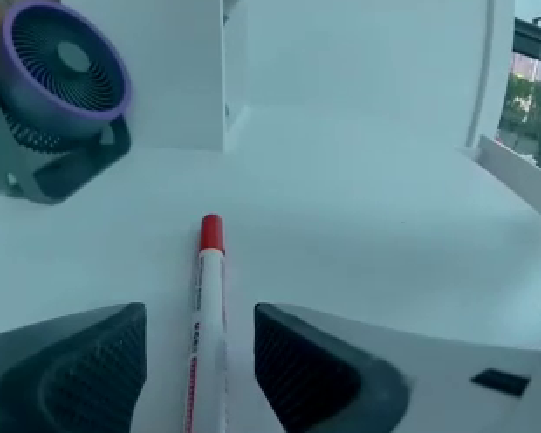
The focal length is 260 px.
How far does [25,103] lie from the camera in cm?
13.1

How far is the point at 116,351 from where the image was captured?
7.3cm

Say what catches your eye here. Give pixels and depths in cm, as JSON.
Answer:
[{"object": "marker", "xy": [206, 274], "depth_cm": 14.2}, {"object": "purple-rimmed desk fan", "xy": [53, 91], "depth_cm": 15.1}]

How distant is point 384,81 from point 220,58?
0.56 m

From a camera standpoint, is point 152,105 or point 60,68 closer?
point 60,68

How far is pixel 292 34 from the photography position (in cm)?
56.1

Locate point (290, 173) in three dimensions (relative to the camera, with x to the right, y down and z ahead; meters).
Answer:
(0.022, -0.045, 0.283)

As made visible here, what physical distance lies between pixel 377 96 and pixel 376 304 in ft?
2.25

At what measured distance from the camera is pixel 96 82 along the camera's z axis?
198 mm

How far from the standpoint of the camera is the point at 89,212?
18.4 centimetres

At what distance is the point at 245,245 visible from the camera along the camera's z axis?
0.18 meters

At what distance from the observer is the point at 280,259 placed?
0.570 ft

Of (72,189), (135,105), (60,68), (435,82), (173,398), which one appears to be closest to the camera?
(173,398)

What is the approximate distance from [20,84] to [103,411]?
0.21 meters

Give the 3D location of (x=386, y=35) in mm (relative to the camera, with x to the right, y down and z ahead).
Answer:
(325, -444, 589)

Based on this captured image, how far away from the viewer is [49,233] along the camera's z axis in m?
0.15

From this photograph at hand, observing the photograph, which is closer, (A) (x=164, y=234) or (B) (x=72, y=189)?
(A) (x=164, y=234)

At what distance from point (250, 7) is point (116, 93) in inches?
18.98
